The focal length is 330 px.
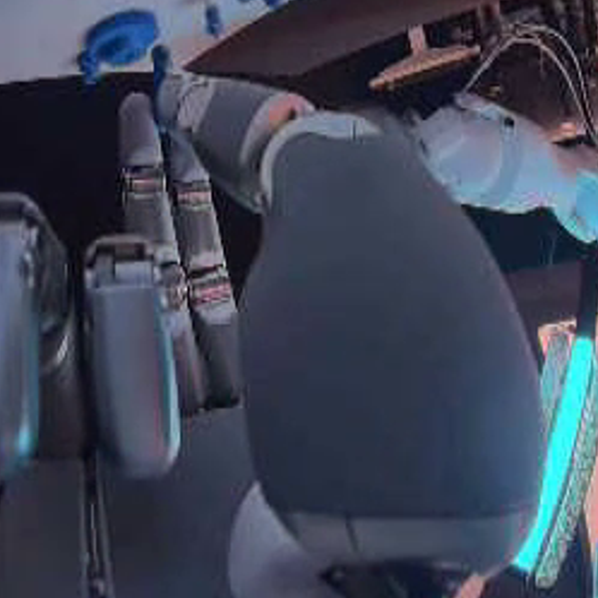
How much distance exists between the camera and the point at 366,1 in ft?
1.11

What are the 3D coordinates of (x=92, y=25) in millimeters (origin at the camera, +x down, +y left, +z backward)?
(-152, 148, -163)

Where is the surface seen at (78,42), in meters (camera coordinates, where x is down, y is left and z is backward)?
(-0.151, 0.168, -0.173)

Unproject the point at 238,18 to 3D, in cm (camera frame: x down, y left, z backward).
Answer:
(-21.9, 5.6, -26.0)

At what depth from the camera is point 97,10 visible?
0.493ft

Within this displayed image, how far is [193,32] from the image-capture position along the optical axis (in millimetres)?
253

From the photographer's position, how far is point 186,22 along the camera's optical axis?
0.743ft

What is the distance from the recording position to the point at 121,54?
196mm

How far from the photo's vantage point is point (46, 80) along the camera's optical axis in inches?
7.86

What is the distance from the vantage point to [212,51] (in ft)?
1.09

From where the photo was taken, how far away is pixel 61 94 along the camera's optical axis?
0.22m

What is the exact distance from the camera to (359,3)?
343 millimetres
